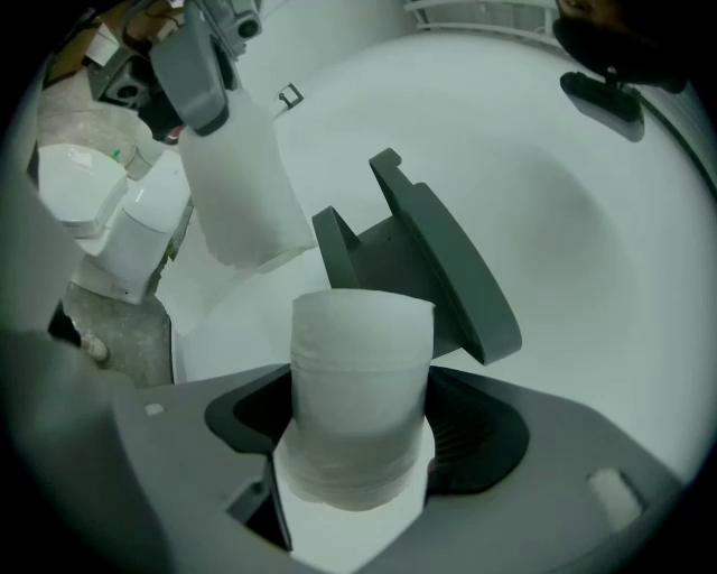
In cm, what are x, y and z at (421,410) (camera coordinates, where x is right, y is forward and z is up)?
(3.1, 7.0, -6.3)

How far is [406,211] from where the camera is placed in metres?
0.09

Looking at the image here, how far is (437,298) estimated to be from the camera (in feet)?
0.52

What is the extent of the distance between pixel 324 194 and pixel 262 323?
9.38 inches

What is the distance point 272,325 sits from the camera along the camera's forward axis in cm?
24.3

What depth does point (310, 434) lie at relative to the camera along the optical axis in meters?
0.06

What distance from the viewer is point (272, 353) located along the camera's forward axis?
23.5cm

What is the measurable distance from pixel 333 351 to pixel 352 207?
0.22 metres

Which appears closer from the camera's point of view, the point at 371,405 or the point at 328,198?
the point at 371,405

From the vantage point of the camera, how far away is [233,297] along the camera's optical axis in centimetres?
29.6

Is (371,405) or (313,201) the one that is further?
(313,201)

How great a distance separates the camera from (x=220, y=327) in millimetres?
301

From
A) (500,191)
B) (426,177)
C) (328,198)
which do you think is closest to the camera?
(500,191)

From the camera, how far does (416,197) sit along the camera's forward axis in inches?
3.65

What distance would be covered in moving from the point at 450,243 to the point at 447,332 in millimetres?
103

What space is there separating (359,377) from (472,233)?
0.599 feet

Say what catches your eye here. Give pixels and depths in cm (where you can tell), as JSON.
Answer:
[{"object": "new roll", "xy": [361, 360], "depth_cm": 6.2}, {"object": "flattened old roll", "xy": [241, 192]}]

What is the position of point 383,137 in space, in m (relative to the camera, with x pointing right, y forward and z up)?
(0.043, 0.247, 0.265)
